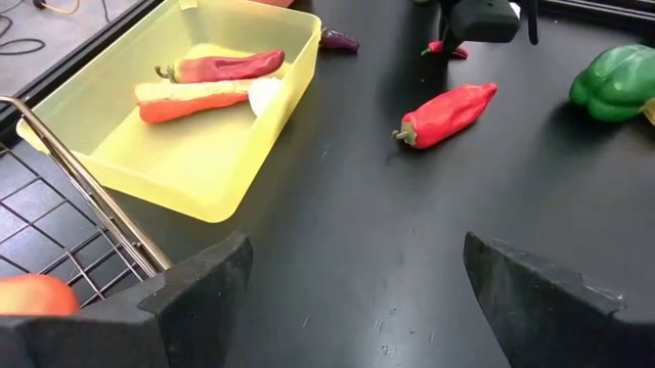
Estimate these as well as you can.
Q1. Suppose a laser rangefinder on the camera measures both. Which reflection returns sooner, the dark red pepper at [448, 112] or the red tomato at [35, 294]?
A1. The red tomato

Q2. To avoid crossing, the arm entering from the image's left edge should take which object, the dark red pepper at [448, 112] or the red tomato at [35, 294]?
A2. The red tomato

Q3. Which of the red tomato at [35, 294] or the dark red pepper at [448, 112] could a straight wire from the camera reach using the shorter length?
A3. The red tomato

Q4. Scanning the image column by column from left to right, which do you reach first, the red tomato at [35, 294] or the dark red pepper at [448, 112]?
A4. The red tomato

